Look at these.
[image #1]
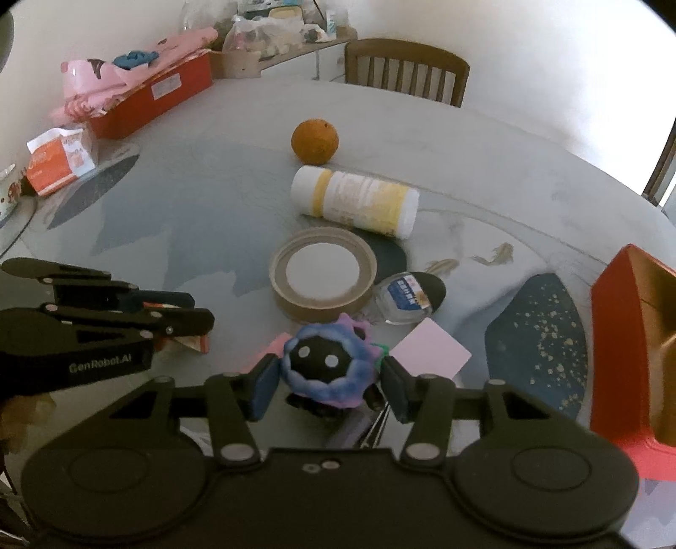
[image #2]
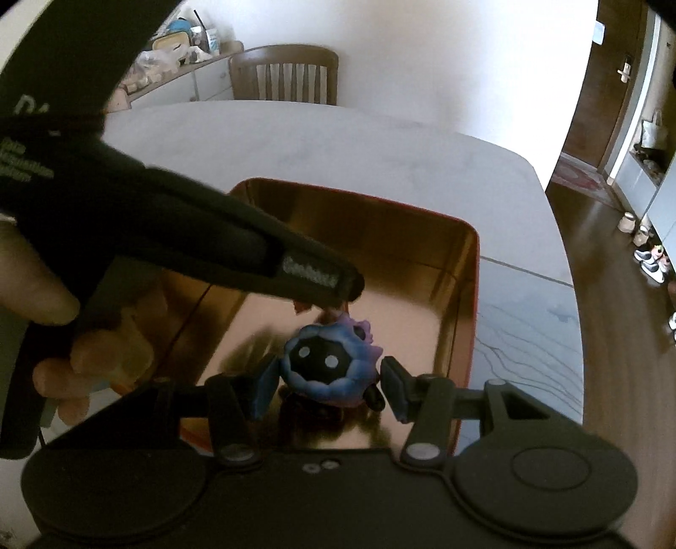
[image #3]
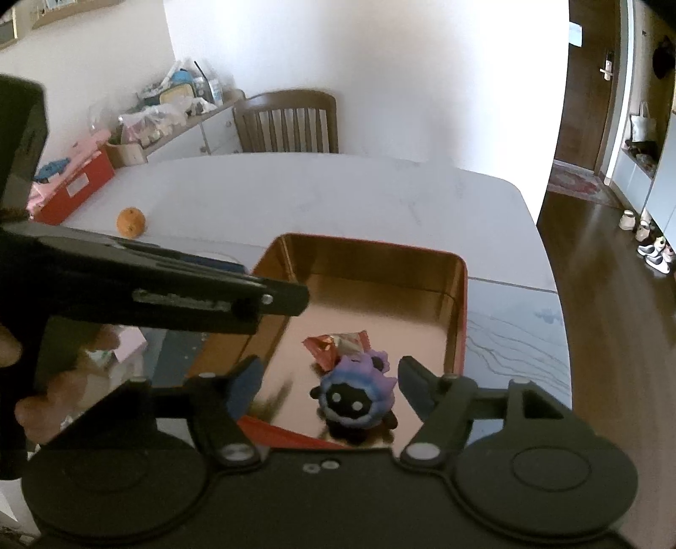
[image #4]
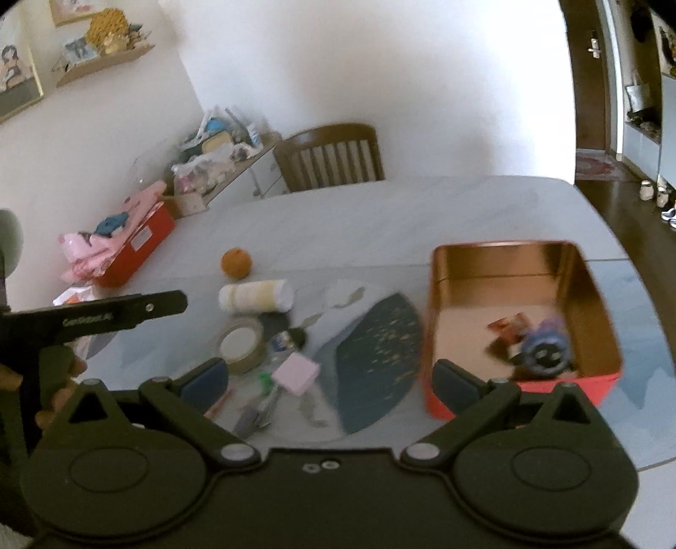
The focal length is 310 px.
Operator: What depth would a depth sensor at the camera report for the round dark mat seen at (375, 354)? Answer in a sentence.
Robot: The round dark mat seen at (375, 354) sits about 338 millimetres away.
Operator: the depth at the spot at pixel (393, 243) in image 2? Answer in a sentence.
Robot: Its depth is about 237 millimetres.
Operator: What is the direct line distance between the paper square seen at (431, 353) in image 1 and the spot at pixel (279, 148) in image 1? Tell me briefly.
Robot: ~314 millimetres
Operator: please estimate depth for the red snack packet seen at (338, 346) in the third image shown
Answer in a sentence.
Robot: I'd estimate 248 millimetres.
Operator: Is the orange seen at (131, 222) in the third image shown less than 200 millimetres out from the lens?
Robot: no
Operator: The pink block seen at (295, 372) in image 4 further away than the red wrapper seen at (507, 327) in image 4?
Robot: yes
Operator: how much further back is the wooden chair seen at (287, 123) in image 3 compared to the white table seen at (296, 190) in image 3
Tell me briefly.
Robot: by 645 millimetres
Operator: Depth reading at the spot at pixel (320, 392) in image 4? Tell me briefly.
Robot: About 324 millimetres from the camera.
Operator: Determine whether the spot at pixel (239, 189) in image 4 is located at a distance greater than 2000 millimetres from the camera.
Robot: no
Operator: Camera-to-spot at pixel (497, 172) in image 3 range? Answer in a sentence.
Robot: It's 1048 millimetres away.
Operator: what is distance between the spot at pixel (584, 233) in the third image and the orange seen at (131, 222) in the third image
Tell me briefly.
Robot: Roughly 2174 millimetres.
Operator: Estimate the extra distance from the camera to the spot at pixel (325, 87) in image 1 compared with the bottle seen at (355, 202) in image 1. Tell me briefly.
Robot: Approximately 280 millimetres.
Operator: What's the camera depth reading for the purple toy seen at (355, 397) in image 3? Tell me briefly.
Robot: 192 millimetres from the camera.
